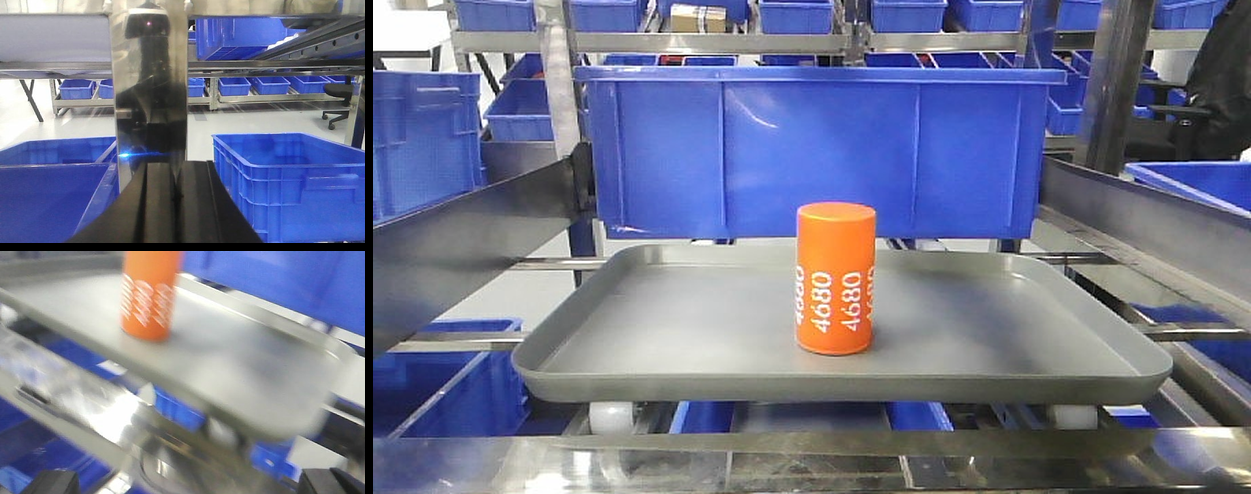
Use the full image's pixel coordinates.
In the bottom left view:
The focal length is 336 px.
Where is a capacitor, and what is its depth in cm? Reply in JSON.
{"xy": [150, 292], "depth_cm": 28.7}
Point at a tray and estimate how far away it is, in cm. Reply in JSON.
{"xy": [258, 366], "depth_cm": 33.3}
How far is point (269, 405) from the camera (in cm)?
27.6
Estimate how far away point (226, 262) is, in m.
0.553
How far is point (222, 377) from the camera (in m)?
0.295
